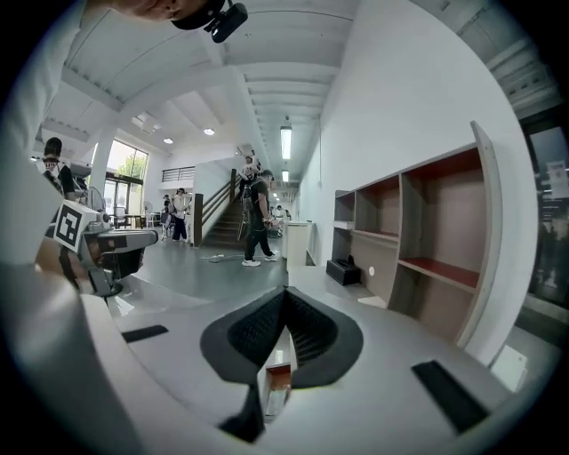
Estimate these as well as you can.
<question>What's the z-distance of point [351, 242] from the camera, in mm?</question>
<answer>918 millimetres.</answer>
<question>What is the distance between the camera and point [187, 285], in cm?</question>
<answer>124.8 centimetres.</answer>
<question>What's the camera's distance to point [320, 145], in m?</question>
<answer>1.930 metres.</answer>
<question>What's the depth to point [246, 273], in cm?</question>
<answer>183.0 centimetres.</answer>
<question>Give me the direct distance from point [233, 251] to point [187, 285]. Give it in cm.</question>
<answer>157.9 centimetres.</answer>
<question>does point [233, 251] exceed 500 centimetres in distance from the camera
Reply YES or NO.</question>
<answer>NO.</answer>
